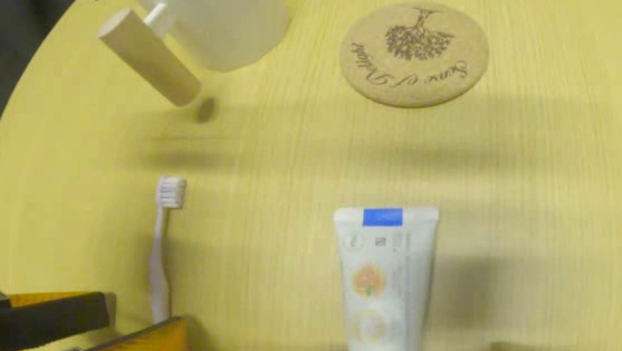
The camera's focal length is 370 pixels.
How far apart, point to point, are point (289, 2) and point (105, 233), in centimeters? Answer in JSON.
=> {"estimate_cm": 23.1}
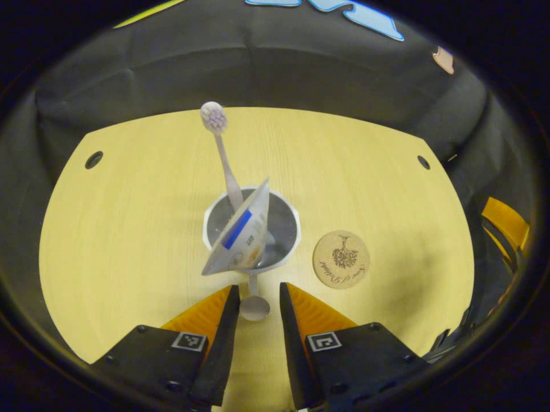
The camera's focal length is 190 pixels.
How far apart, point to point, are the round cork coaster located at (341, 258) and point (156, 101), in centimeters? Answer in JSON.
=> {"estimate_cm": 50.5}
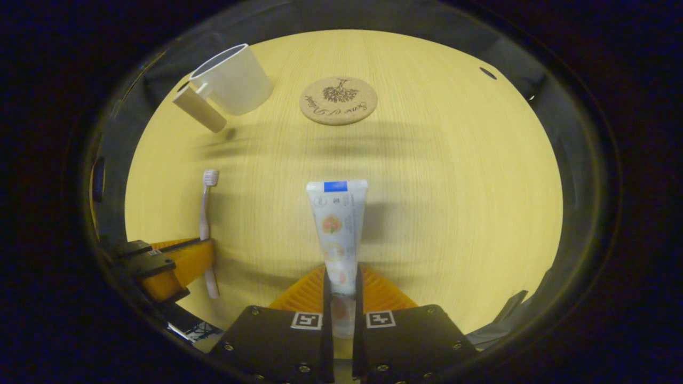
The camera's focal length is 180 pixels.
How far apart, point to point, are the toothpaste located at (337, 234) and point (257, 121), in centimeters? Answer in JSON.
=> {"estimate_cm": 17.4}
